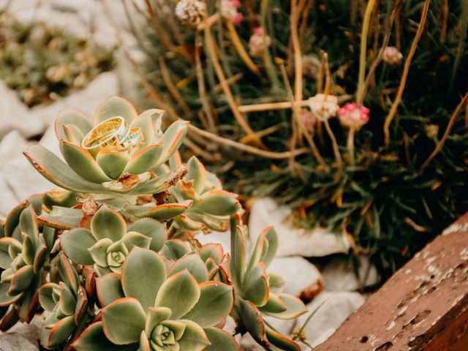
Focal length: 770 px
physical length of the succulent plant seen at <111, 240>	4.5 centimeters
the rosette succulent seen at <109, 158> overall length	6.6 centimeters
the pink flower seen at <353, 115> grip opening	1.8 centimeters
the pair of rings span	2.6 centimeters
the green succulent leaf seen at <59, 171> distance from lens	33.6 centimeters
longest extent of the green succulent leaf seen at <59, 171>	4.1 centimeters
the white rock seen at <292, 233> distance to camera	50.8 centimeters
